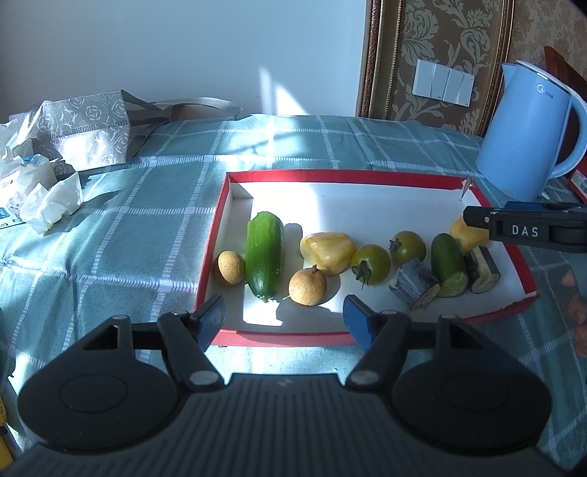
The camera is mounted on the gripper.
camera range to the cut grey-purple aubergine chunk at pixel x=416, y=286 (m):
0.19
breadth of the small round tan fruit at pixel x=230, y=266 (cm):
2
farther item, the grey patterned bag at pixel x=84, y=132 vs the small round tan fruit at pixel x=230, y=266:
grey patterned bag
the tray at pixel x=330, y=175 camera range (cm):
30
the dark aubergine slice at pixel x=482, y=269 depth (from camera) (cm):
20
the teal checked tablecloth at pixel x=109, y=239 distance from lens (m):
0.26
